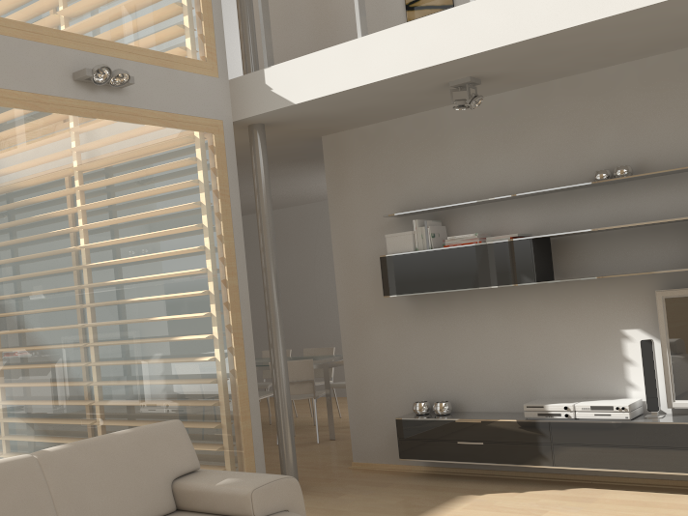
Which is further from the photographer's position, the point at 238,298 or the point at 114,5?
the point at 238,298

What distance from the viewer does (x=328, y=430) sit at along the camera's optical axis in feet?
29.2

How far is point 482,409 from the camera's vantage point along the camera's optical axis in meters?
6.21

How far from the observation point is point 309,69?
5673 mm

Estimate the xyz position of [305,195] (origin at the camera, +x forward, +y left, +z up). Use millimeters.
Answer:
(10968, 490, 796)

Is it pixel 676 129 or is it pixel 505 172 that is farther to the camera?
pixel 505 172

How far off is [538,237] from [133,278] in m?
2.59

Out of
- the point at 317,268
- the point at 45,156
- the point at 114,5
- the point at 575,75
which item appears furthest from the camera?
the point at 317,268

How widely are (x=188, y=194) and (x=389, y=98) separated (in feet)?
4.95

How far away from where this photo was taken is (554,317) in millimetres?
5875

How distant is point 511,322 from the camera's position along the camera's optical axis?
606 cm

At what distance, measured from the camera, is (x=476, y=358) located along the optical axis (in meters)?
6.23

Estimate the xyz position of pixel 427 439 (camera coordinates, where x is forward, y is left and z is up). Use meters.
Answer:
(6.14, -0.60, -1.30)

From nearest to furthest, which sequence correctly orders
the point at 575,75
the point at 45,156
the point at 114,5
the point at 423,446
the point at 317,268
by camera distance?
1. the point at 45,156
2. the point at 114,5
3. the point at 575,75
4. the point at 423,446
5. the point at 317,268

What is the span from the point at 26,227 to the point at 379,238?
2874mm

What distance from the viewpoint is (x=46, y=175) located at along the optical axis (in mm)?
4802

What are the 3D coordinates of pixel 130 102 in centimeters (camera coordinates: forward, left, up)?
(536, 134, 97)

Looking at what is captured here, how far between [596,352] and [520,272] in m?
0.73

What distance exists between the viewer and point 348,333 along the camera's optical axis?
6.90 m

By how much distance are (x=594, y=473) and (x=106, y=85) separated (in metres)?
4.02

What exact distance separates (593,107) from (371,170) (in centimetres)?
178

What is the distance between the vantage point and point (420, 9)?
21.1ft

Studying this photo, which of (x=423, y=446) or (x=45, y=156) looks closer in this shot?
(x=45, y=156)
